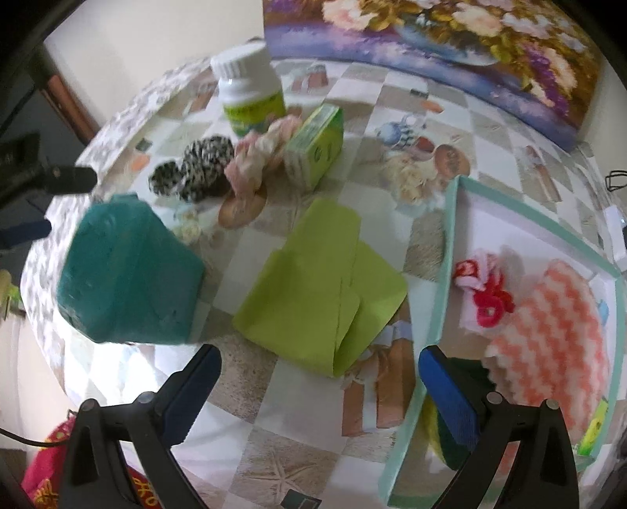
Seen from the camera, the point at [357, 196] lies at a depth of 18.7 centimetres.
The distance of the point at [296, 428] from the point at [320, 183] is about 18.9 centimetres.
Relative to the camera, the point at [347, 206] sits at a depth of 18.4 centimetres.
In terms of distance to the camera, between the point at [443, 443] and the point at [179, 205] the larger belongs to the point at [179, 205].
The camera sees the point at [311, 222] at a depth of 18.0 centimetres.
Weighing the point at [296, 428] against the point at [320, 183] for camera distance, the nearer is the point at [296, 428].
The point at [443, 443] and the point at [347, 206] sit about 17.9 centimetres from each other.
